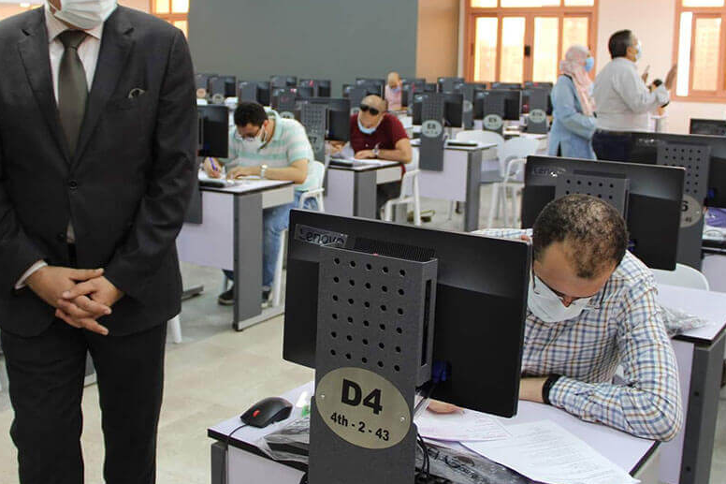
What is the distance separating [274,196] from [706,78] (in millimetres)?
12653

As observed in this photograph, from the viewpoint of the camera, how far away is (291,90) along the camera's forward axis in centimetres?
1050

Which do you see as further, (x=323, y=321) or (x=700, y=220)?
(x=700, y=220)

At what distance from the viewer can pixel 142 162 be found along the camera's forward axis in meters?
1.93

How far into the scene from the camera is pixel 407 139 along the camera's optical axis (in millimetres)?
6470

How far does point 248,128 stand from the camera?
5.06 m

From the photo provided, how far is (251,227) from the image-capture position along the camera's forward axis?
15.4 ft

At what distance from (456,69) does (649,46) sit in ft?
12.0

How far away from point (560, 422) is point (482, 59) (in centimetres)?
1596

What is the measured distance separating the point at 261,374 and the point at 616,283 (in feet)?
7.92

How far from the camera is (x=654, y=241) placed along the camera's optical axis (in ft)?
8.87

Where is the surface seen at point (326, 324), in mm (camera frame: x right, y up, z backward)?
(-59, -134, -1427)

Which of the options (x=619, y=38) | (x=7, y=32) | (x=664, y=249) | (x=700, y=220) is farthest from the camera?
(x=619, y=38)

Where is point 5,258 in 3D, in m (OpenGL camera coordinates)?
(-0.77, -0.04, -1.85)

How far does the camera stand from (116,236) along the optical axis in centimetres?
192

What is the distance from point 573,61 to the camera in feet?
19.2

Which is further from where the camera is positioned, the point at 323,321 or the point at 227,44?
the point at 227,44

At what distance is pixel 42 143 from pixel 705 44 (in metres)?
15.4

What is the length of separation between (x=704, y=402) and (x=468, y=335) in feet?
4.16

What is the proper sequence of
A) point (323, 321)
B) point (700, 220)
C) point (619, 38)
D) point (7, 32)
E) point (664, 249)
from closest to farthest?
1. point (323, 321)
2. point (7, 32)
3. point (664, 249)
4. point (700, 220)
5. point (619, 38)

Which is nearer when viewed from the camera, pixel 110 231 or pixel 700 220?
pixel 110 231

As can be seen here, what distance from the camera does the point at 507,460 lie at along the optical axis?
1.61m

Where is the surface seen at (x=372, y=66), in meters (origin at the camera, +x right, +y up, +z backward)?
(0.18, 3.28, -16.28)
